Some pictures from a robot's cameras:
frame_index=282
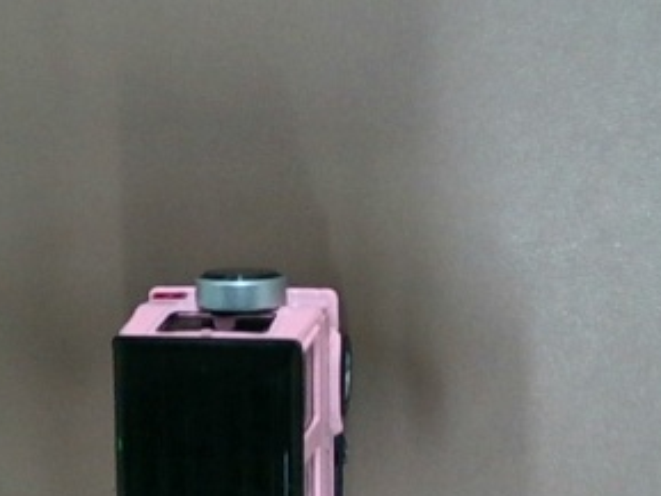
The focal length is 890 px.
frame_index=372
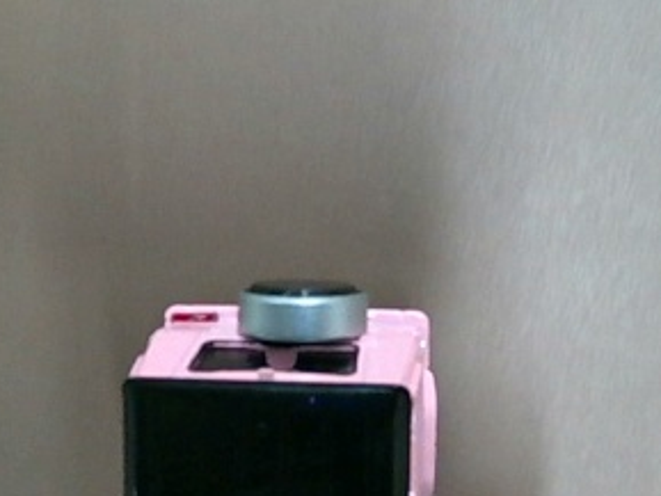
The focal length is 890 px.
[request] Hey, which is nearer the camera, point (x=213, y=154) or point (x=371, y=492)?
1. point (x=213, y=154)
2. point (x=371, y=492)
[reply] 2
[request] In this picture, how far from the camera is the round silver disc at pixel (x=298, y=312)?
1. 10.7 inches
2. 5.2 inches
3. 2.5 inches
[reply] 2
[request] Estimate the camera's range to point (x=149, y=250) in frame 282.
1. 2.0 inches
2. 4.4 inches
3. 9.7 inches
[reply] 3
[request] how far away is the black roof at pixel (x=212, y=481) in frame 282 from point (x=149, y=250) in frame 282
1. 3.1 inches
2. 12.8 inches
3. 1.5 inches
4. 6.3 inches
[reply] 1
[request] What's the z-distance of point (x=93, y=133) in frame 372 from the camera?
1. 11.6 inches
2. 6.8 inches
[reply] 2
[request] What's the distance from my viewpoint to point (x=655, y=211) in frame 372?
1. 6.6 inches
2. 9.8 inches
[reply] 1
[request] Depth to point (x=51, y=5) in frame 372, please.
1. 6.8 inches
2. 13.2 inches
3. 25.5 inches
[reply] 1
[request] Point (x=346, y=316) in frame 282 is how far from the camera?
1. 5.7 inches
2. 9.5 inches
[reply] 2
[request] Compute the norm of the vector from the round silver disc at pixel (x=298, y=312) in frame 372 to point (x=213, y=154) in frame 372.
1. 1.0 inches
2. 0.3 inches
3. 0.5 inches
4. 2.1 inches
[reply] 4
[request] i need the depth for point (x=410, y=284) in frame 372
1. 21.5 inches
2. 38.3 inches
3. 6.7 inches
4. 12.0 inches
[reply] 3
